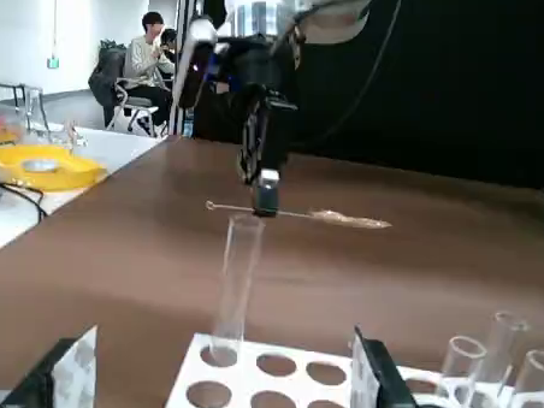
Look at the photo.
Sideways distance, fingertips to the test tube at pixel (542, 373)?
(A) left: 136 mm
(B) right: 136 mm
(B)
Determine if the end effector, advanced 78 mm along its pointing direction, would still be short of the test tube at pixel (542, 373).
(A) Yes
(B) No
(B)
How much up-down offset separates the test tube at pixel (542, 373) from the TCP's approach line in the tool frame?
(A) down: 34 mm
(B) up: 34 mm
(A)
